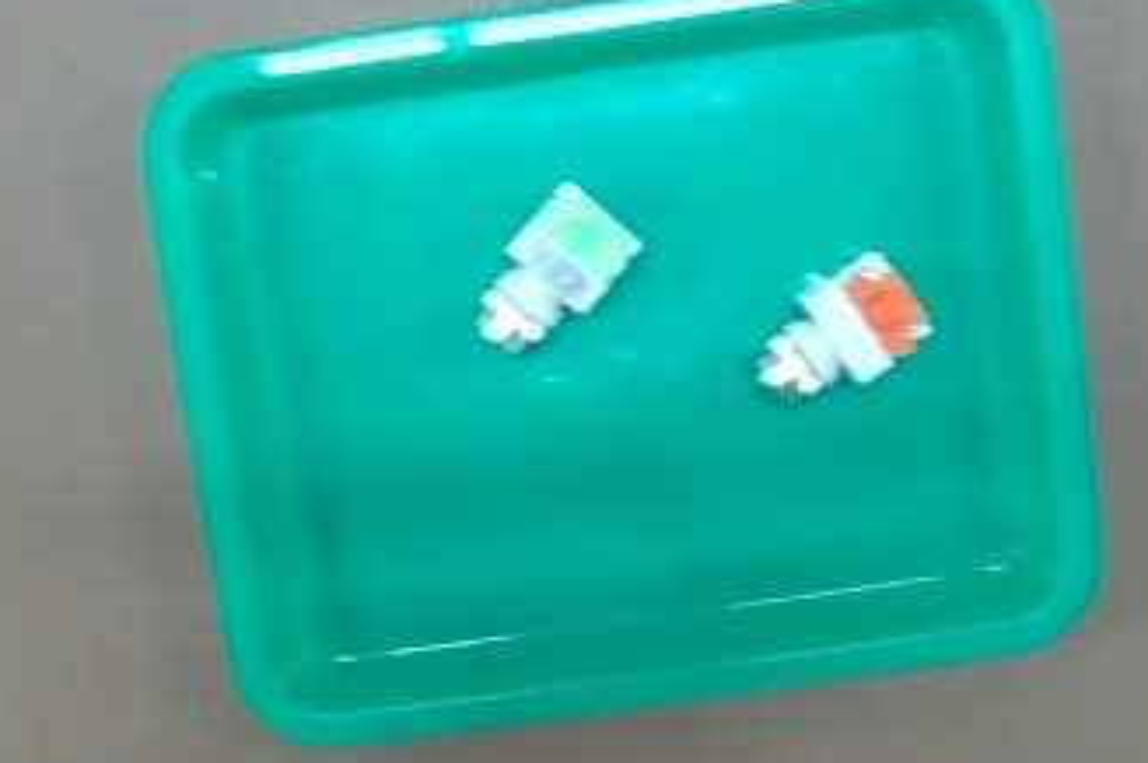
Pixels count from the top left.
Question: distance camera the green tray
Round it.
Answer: 0.54 m

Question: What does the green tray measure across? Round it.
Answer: 0.33 m

